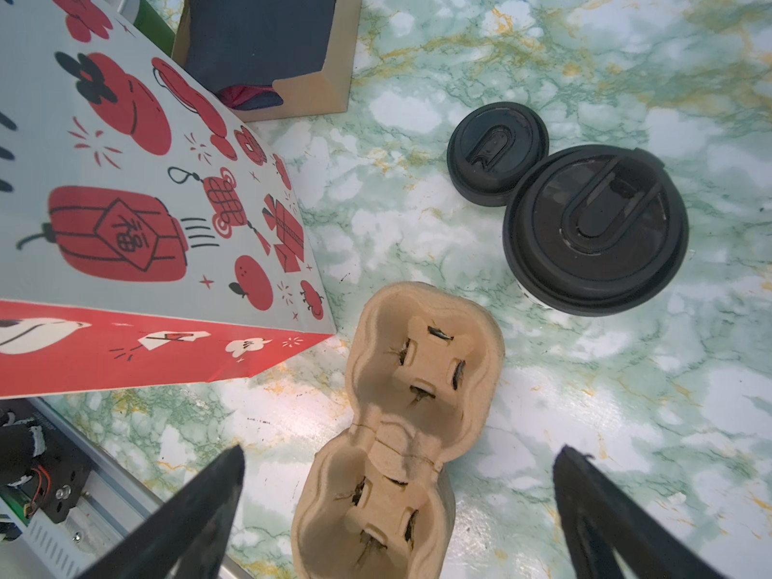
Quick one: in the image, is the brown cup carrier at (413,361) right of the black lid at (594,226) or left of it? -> left
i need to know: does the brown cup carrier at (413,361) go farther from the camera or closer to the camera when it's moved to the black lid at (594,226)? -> closer
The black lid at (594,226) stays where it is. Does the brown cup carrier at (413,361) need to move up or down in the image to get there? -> up
